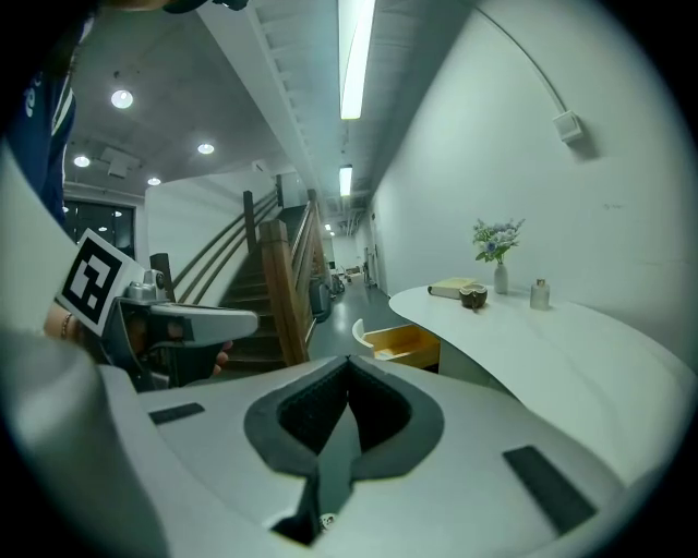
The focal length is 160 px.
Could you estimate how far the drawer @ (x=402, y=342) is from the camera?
About 0.74 m
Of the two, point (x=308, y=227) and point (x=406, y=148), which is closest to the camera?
Point (x=406, y=148)
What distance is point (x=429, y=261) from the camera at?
About 1.40 m
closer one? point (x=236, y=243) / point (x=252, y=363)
Point (x=252, y=363)
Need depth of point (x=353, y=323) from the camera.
About 2.27 m
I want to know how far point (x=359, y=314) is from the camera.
About 2.56 m
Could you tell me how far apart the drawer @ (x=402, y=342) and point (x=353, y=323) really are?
About 1.57 m
